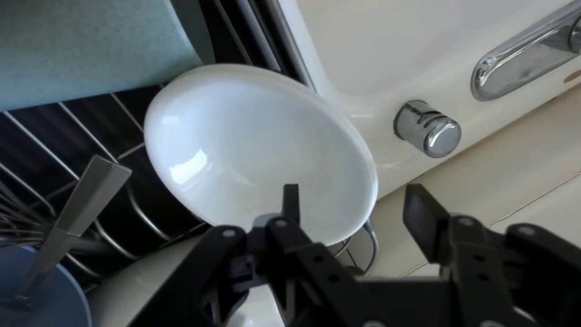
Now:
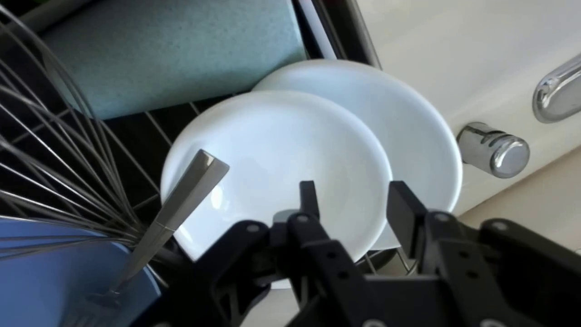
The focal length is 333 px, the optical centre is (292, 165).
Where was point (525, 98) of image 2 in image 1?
[464, 76]
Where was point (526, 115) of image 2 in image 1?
[464, 94]
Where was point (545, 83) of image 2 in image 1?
[485, 62]
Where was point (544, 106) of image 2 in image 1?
[481, 84]
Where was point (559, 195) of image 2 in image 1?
[488, 171]
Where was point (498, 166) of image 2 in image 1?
[431, 146]
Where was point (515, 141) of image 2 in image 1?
[449, 123]
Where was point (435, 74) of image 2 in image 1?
[375, 51]
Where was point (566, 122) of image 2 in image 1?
[501, 100]
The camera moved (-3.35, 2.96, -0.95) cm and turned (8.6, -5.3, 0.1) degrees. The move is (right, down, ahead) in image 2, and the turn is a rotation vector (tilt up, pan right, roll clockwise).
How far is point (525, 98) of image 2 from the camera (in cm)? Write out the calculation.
Match in image 1: (464, 76)
Lens distortion: small
Without the rotation = (464, 76) rotated by (-8.6, 5.3, -0.1) degrees = (499, 124)
Shift in x = 499 − 525 = -26 px
Pixels from centre = 499 − 292 = 207 px
Depth = (focal length × move right − pixels from centre × move ahead) / shift = (333 × (-3.35) − 207 × (-0.95)) / (-26) = (-1115.55 − (-196.65)) / (-26) = -918.9 / (-26) = 35.3 cm
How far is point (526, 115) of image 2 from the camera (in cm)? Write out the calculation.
Match in image 1: (464, 94)
Lens distortion: small
Without the rotation = (464, 94) rotated by (-8.6, 5.3, -0.1) degrees = (501, 142)
Shift in y = 142 − 115 = 27 px
Pixels from centre = 142 − 165 = -23 px
Depth = (focal length × move down − pixels from centre × move ahead) / shift = (333 × 2.96 − (-23) × (-0.95)) / 27 = (985.68 − 21.85) / 27 = 963.83 / 27 = 35.7 cm
